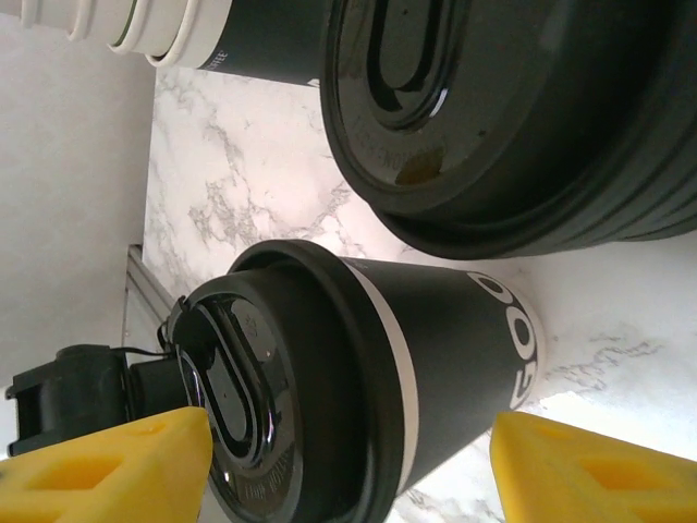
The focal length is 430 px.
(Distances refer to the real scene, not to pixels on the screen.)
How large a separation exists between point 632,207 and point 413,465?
7.4 centimetres

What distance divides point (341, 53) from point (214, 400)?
9.9 centimetres

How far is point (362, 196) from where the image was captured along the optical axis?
9.6 cm

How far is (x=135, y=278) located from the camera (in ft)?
2.10

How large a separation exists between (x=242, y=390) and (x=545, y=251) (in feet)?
0.26

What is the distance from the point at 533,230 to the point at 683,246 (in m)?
0.10

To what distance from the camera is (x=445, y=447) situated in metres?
0.12

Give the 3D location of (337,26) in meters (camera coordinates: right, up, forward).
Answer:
(-0.003, 0.056, 0.101)

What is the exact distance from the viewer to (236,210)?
14.95 inches

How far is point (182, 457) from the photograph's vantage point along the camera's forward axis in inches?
3.15

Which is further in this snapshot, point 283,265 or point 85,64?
point 85,64

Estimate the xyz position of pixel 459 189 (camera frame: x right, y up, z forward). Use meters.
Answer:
(0.019, 0.013, 0.072)

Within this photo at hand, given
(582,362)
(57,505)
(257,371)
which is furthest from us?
(582,362)

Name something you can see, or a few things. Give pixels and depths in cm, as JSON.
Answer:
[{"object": "coffee", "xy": [436, 360], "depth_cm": 11.3}]

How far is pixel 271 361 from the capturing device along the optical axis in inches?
4.03

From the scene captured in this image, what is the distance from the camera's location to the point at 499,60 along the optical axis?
0.207ft

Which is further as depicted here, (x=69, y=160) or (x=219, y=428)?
(x=69, y=160)

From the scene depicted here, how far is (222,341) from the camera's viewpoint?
0.12 meters
